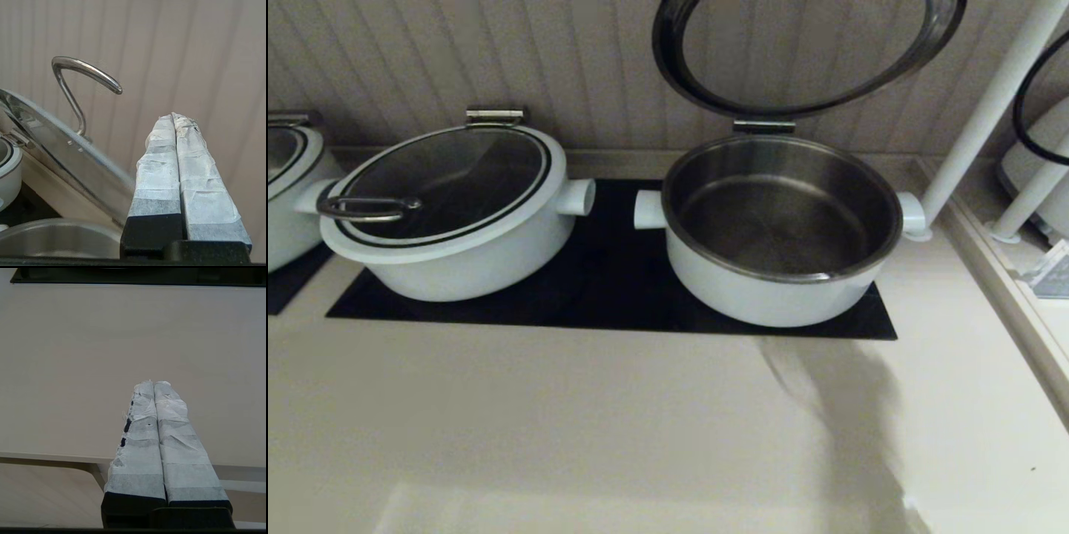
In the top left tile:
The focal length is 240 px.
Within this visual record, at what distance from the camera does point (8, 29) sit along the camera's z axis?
2.486ft

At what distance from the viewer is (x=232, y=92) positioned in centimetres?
36.5

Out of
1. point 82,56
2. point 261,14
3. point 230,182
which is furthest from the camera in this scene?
point 82,56

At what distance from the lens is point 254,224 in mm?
380

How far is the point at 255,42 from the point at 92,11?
0.36m

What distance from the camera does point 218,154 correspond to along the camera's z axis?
15.74 inches

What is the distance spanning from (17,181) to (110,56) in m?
0.42

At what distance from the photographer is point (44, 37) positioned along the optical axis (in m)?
0.66

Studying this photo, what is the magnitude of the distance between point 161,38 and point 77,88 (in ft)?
0.91

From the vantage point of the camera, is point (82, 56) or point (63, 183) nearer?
point (82, 56)

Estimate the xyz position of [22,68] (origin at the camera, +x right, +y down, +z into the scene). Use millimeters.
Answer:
(-340, -200, 758)

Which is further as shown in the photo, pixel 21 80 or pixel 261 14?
pixel 21 80

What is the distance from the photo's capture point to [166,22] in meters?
0.42

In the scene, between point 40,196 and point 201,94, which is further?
point 40,196

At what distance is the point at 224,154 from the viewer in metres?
0.39

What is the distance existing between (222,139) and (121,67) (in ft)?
0.86

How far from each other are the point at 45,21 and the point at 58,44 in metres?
0.08

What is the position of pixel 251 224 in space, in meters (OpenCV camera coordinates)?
(0.204, 0.160, 0.384)

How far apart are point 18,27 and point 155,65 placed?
0.50 m

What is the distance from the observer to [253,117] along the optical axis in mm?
349

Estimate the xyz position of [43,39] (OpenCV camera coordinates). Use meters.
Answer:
(-0.240, -0.252, 0.659)

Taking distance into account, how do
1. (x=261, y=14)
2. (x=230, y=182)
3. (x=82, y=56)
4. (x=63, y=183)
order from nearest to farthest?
(x=261, y=14), (x=230, y=182), (x=82, y=56), (x=63, y=183)

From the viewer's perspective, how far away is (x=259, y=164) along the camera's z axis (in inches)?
14.03
